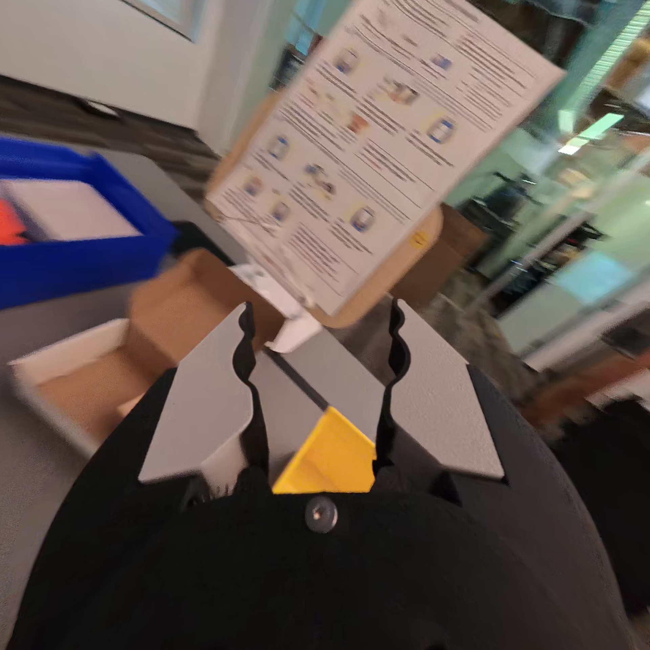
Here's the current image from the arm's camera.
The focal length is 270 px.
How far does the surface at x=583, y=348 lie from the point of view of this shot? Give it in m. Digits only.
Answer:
3.499
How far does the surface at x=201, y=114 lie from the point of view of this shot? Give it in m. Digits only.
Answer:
2.961
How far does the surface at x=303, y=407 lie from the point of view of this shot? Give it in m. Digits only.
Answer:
0.453
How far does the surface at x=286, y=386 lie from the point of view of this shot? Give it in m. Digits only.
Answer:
0.464
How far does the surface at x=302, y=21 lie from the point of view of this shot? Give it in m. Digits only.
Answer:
3.162
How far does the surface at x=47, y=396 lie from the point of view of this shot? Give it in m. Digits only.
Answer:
0.289
